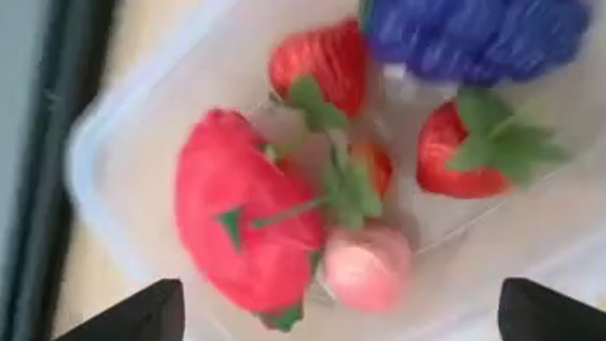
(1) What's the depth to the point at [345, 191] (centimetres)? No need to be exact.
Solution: Depth: 18 centimetres.
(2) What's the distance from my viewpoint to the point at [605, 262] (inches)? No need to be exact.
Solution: The depth is 7 inches.
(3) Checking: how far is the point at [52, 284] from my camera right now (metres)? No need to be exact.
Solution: 0.26 metres from the camera.
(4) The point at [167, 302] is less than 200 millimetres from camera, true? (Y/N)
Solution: Y
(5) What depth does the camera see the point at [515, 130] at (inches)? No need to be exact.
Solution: Around 6 inches.
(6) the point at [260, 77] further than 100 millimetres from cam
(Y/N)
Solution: Y
